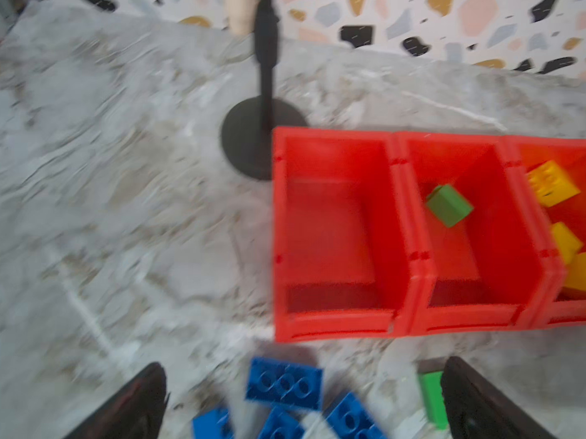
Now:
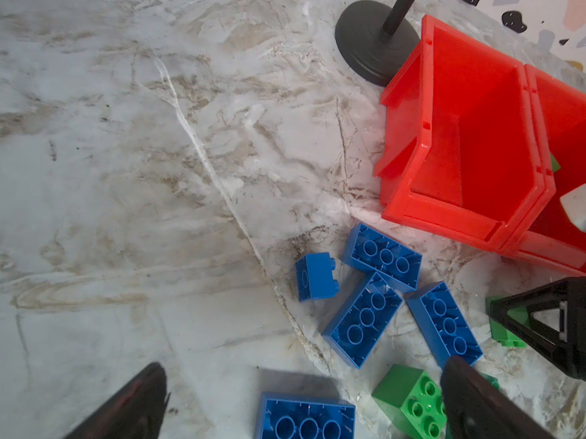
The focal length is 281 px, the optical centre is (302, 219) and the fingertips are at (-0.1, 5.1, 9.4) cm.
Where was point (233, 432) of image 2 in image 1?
out of view
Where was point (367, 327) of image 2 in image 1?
out of view
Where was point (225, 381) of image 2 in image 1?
out of view
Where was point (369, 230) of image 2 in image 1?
[260, 363]
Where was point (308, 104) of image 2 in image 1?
[199, 231]
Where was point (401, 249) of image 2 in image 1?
[299, 370]
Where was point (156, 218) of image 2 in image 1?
[57, 414]
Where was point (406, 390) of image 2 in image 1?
out of view
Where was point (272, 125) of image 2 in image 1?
[163, 269]
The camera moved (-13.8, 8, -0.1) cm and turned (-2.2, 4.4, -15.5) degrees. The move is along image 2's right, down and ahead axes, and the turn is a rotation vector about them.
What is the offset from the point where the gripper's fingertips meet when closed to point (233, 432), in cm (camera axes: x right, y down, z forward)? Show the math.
In image 1: out of view, so can't triangulate
Depth ≈ 19.1 cm
Right of the camera ≈ -4.7 cm
Down from the camera ≈ 13.6 cm
From the fingertips = (right, down, depth) - fingertips = (-4.7, 13.6, 19.1) - (-0.1, 5.1, 9.4) = (-4.6, 8.5, 9.7) cm
If I closed now, would that point be between the fingertips? no
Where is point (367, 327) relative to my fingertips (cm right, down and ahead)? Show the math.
In image 1: out of view, so can't triangulate
Depth ≈ 22.2 cm
Right of the camera ≈ 5.2 cm
Down from the camera ≈ 8.0 cm
From the fingertips = (right, down, depth) - fingertips = (5.2, 8.0, 22.2) - (-0.1, 5.1, 9.4) = (5.3, 2.9, 12.8) cm
If I closed now, would that point be between the fingertips? no
